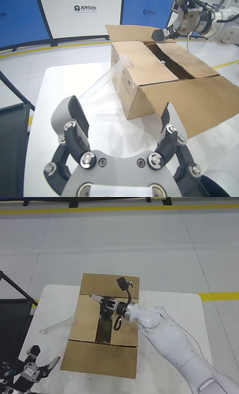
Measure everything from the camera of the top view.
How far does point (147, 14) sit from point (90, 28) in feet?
4.462

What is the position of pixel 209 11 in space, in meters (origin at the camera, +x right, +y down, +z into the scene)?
(0.240, -0.233, 0.199)

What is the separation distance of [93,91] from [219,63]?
328.7cm

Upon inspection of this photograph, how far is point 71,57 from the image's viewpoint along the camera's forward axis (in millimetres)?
1659

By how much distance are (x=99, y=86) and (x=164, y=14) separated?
10.041 ft

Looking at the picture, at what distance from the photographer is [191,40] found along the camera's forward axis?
279.9 cm

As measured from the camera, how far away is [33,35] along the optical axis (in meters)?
1.639

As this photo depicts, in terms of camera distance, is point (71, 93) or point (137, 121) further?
point (71, 93)

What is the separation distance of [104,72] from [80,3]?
2009 millimetres

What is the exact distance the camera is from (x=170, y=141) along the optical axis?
0.236 feet

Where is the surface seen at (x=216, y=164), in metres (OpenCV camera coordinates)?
(0.302, 0.207, 0.244)

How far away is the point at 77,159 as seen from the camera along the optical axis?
6.2 centimetres

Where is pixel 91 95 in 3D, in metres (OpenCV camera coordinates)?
(-0.085, -0.009, 0.278)

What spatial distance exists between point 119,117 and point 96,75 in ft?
0.819

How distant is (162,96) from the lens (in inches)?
7.08

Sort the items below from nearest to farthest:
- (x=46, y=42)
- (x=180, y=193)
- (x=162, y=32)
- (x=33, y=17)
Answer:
1. (x=180, y=193)
2. (x=162, y=32)
3. (x=33, y=17)
4. (x=46, y=42)

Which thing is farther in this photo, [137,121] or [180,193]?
[137,121]

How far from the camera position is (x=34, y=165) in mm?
216

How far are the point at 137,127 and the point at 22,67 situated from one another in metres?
2.043

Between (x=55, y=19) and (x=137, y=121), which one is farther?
(x=55, y=19)

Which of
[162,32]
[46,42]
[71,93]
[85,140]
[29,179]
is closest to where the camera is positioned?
[85,140]

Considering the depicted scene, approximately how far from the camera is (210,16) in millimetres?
203

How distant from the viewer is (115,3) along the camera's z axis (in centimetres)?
170.3
